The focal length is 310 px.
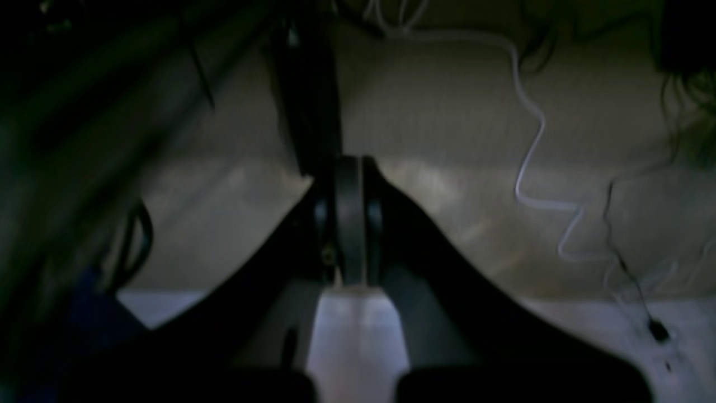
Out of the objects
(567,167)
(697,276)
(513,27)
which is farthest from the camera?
(697,276)

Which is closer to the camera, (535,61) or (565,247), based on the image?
(535,61)

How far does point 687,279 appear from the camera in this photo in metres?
1.05

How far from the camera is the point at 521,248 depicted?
3.088ft

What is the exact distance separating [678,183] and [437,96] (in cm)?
70.4

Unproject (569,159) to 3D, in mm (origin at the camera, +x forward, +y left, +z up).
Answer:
(738, -507, 102)

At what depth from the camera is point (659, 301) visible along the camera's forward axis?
1102 mm

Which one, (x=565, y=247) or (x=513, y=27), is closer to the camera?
(x=513, y=27)

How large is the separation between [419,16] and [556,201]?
1.982 ft

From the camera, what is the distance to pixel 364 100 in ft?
2.17

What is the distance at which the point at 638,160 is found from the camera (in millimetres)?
742

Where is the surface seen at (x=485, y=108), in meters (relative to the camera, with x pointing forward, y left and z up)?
(0.657, -0.271, 0.201)

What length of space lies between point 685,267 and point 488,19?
3.641 ft

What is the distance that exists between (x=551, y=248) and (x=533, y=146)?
1.309ft

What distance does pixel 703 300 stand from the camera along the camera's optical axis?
107.0cm

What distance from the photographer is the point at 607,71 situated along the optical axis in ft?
1.99

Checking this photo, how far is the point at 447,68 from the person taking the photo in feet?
2.02
